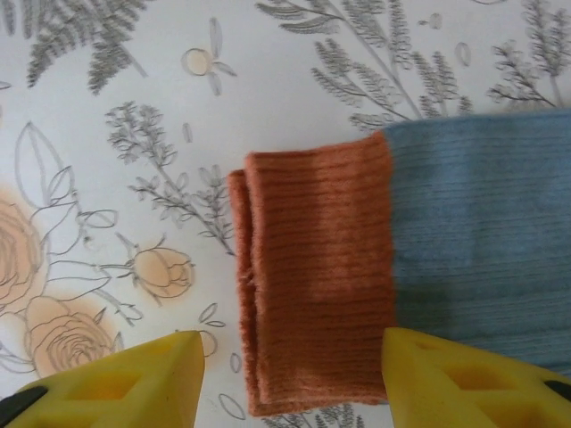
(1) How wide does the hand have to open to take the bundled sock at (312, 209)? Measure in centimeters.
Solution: Approximately 4.3 cm.
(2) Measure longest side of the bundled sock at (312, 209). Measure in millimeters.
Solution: It comes to about 76 mm.
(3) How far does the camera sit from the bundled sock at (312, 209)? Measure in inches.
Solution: Roughly 3.7 in from the viewpoint.
